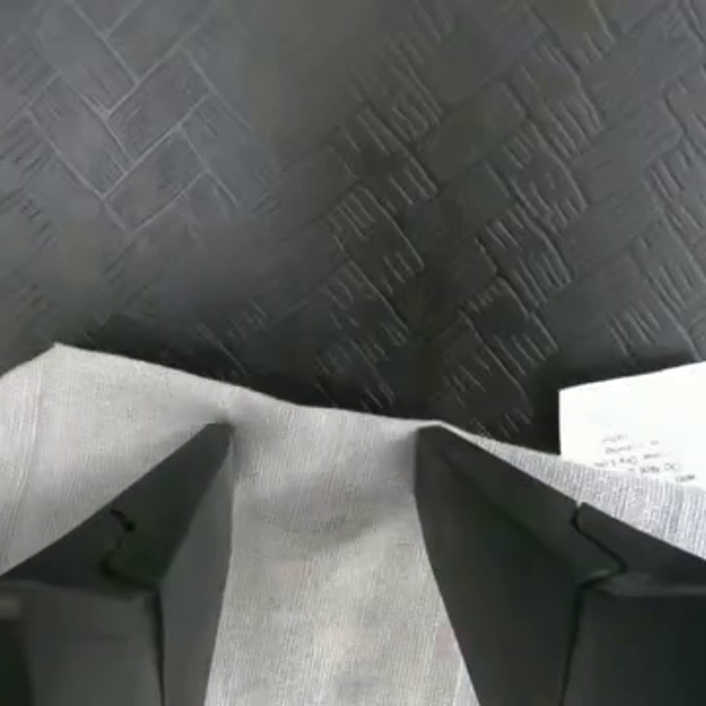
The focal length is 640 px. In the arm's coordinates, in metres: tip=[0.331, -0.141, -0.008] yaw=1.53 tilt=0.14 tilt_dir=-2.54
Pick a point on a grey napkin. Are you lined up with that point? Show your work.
Grey napkin: at (302, 530)
Going straight down, the gripper lands at: (342, 459)
Offset right in the image ≈ -0.006 m
Offset up in the image ≈ -0.013 m
Image right, in the arm's axes = (cos(yaw), sin(yaw)) = (cos(1.53), sin(1.53)) = (0.041, 0.999)
Image up, in the arm's axes = (-sin(yaw), cos(yaw)) = (-0.999, 0.041)
Move = offset right × image right + offset up × image up = -0.006 × (0.041, 0.999) + (-0.013) × (-0.999, 0.041) = (0.013, -0.007) m
Target = tip + move = (0.331, -0.141) + (0.013, -0.007) = (0.344, -0.148) m
Distance to move = √(0.013² + (-0.007)²) = 0.015 m
Lined up (within 0.02 m)? 0.015 < 0.02, so yes
